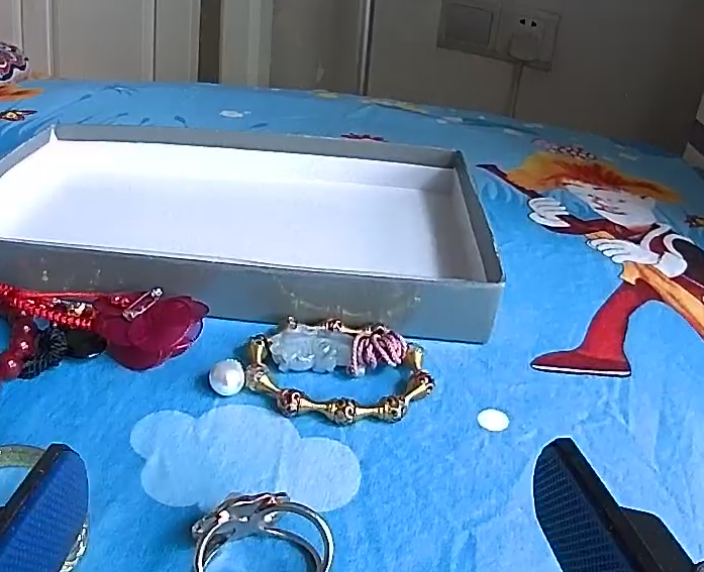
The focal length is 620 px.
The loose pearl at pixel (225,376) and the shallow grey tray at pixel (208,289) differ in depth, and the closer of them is the loose pearl.
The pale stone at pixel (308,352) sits 25 cm from the camera.
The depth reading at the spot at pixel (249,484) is 20 cm.
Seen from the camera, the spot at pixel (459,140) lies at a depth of 55 cm.
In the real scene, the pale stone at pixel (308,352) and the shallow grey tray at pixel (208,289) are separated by 6 cm, point to point.
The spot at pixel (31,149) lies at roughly 38 cm from the camera.
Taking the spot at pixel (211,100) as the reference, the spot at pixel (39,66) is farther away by 47 cm.
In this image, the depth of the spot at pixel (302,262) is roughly 33 cm.
